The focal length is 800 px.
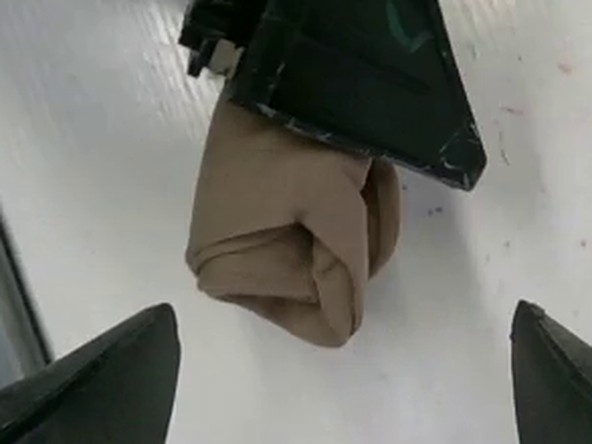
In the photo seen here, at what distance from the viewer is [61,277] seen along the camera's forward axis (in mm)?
357

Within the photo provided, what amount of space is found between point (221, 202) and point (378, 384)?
143 millimetres

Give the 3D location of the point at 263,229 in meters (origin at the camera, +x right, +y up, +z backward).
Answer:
(-0.009, -0.002, -0.228)

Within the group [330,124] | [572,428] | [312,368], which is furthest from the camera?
[312,368]

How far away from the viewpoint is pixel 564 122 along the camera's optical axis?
31.9cm

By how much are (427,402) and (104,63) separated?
0.655 feet

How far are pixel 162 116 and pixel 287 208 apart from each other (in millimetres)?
136

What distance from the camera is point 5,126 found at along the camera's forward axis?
35.4 centimetres

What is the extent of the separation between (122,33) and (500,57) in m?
0.159

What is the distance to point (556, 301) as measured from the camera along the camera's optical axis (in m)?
0.326

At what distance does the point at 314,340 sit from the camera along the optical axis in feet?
0.812

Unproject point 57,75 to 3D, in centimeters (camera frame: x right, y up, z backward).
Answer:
(-10.1, 6.2, -34.9)

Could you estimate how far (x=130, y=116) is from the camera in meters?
0.346

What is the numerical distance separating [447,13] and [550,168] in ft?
0.252

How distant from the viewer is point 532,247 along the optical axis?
0.326m

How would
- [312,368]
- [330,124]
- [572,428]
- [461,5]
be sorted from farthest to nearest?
[312,368], [461,5], [330,124], [572,428]

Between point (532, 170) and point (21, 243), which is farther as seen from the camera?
point (21, 243)

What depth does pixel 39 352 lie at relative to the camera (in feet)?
1.192

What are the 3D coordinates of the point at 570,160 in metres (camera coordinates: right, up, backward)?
(0.114, 0.025, -0.320)

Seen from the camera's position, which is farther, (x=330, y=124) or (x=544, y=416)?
(x=330, y=124)

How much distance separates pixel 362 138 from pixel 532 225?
0.125 metres

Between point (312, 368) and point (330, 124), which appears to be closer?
point (330, 124)

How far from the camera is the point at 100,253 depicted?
35.3 cm
